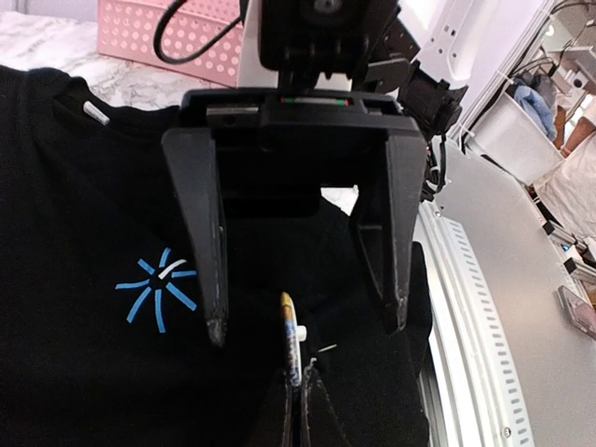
Please tell me the depth of the surface at column 40, row 260 as seen from the camera.
144 millimetres or so.
What depth does the camera see the shirt at pixel column 102, row 354 at?
131 millimetres from the camera.
The surface at column 491, row 217 closer than the surface at column 114, row 155? Yes or no?
No
If I'm looking through this camera, how far away is the surface at column 314, row 316?
It's about 197 millimetres away.
Where along the depth axis is the surface at column 318, row 96, counting from the camera?
Roughly 130 millimetres.
Report the depth value at the surface at column 257, row 256.
Looks like 212 millimetres.
Estimate depth: the surface at column 192, row 197.
It's about 105 millimetres away.
what is distance between the surface at column 40, row 260 and the surface at column 314, row 316
Estimated: 174 millimetres.
